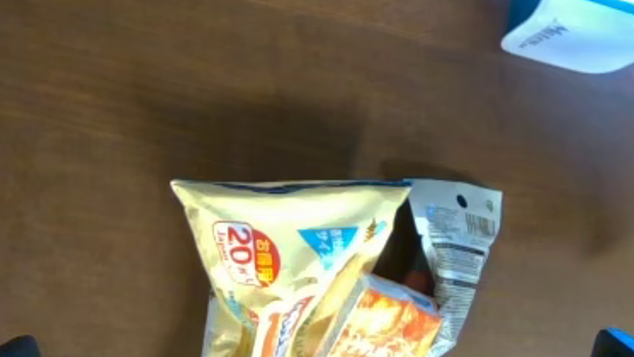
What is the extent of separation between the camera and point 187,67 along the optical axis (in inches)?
13.31

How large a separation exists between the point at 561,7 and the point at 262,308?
24.2cm

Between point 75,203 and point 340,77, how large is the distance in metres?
0.180

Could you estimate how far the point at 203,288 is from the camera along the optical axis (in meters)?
0.343

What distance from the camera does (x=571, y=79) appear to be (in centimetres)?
39.0

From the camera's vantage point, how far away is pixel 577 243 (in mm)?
394

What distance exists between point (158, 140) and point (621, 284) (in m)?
0.342

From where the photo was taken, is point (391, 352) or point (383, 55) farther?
point (383, 55)

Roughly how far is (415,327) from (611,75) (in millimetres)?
240

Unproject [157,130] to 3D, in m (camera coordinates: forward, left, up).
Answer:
(0.335, 0.097, 0.030)

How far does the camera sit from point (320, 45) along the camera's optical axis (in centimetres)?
35.4

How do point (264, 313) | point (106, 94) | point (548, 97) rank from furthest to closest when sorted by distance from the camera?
point (548, 97) → point (106, 94) → point (264, 313)

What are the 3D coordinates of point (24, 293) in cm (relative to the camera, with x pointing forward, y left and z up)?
(32.3, 17.1, -6.7)

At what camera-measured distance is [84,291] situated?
0.329m

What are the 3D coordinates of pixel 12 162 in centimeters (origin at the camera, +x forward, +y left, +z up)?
(32.0, 17.7, 0.9)

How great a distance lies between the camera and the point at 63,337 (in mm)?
328

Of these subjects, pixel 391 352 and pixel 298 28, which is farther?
pixel 298 28

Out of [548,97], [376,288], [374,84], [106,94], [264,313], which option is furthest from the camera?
[548,97]

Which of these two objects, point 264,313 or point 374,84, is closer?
point 264,313

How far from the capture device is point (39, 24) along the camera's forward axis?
321mm

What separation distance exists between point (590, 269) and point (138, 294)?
31.2 cm

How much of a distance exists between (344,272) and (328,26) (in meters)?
0.159

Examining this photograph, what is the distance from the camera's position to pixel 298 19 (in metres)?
0.351
